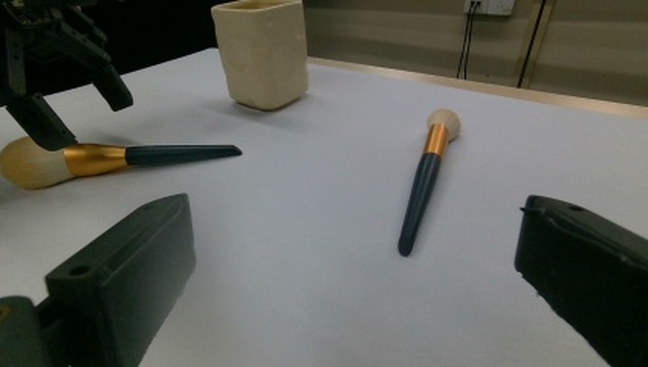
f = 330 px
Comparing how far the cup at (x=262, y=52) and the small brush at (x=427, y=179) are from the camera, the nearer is the small brush.
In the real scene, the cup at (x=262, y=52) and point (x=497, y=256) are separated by 28.6 cm, point to point.
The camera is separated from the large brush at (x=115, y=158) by 28.6 cm.
